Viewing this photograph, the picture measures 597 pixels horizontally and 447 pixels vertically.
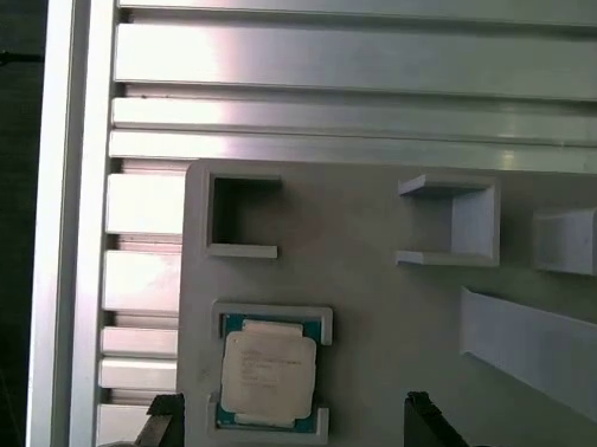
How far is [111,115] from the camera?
0.241m

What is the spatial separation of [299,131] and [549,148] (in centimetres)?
13.1

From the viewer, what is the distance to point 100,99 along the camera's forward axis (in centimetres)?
24.0

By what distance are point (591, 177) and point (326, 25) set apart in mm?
158

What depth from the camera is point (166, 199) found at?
0.241 metres

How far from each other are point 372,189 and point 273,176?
2.48 inches

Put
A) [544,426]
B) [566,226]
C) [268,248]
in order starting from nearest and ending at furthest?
1. [268,248]
2. [566,226]
3. [544,426]

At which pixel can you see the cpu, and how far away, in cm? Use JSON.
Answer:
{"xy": [265, 374], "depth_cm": 21.9}

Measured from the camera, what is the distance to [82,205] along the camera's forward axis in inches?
9.36

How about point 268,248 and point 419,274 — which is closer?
point 268,248

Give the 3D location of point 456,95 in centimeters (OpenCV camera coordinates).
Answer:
(8.2, -6.7, 25.1)

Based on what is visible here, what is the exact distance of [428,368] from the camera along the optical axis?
0.240 m

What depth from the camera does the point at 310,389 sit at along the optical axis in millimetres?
221

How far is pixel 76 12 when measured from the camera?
0.789 ft

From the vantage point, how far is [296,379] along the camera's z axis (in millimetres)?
220

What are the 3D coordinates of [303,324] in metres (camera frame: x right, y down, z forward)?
(0.002, 0.048, 0.224)

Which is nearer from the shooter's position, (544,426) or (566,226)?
(566,226)

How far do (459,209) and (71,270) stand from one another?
0.199m
